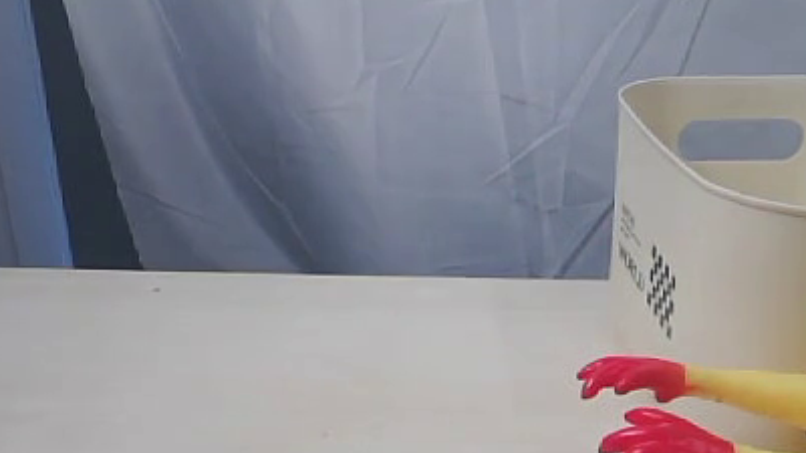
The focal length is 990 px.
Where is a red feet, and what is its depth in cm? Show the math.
Location: (659, 375)
Opposite edges: (579, 375), (685, 381)
Size in pixels = √((685 − 579)² + (381 − 375)²) = 106 px
Physical size ≈ 4.1 cm
Depth = focal length × physical size ÷ size in pixels = 990 × 4.1 ÷ 106 = 38.3 cm
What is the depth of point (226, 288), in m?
0.68
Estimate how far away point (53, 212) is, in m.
1.07
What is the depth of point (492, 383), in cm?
56.4
